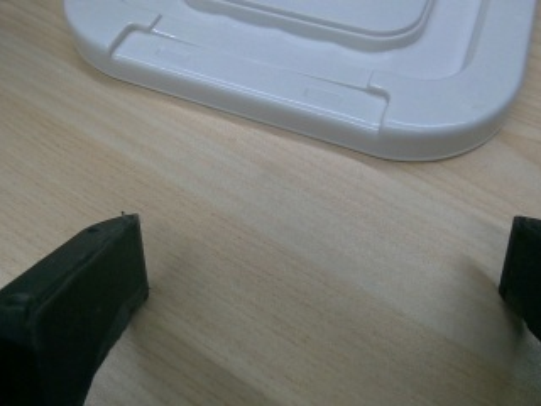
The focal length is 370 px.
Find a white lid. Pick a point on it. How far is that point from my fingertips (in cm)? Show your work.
Where the fingertips would meet: at (319, 224), depth ≈ 11.2 cm
White lid: at (313, 58), depth ≈ 12.7 cm
Ahead = object depth − fingertip depth = 12.7 − 11.2 = 1.5 cm
Right of the fingertips ≈ -0.1 cm
Down from the fingertips ≈ -5.6 cm
Total distance = √(ahead² + right² + down²) = √(1.5² + (-0.1)² + (-5.6)²) = 5.8 cm
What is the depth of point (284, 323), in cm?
9.3
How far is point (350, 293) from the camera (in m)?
0.096
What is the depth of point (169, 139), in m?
0.119
